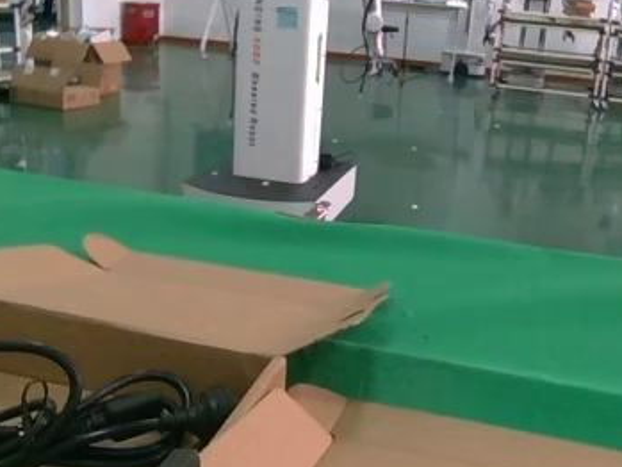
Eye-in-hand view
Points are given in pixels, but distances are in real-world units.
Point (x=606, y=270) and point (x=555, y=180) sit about 3.26 meters from each other.
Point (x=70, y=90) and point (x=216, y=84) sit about 1.23 meters from each other.
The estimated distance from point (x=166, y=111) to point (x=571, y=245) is 2.98 meters.
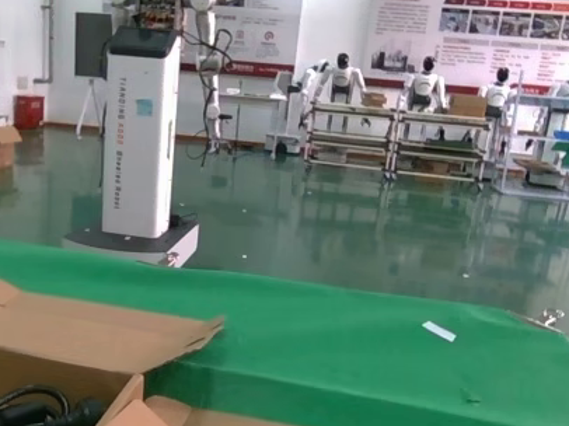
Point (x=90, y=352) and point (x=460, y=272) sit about 3.21 meters from each other.
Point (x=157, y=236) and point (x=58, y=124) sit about 4.99 meters from each other.
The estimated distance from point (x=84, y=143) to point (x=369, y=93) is 3.30 meters.
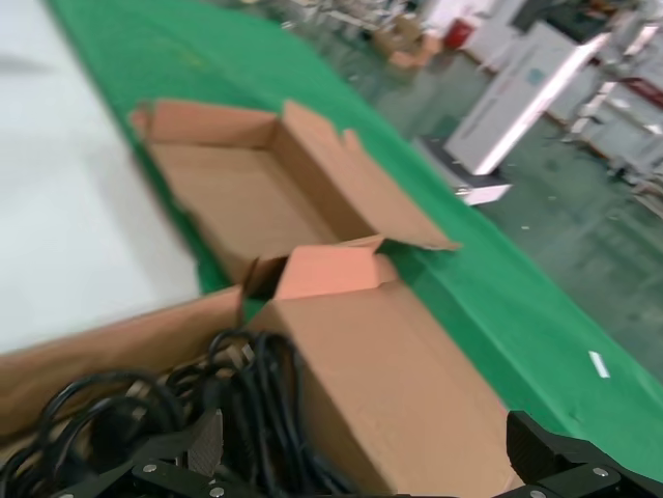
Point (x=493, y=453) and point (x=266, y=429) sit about 0.23 meters from each other.
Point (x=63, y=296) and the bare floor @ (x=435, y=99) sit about 4.58 meters from each other.
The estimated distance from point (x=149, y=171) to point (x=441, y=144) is 2.40 meters.
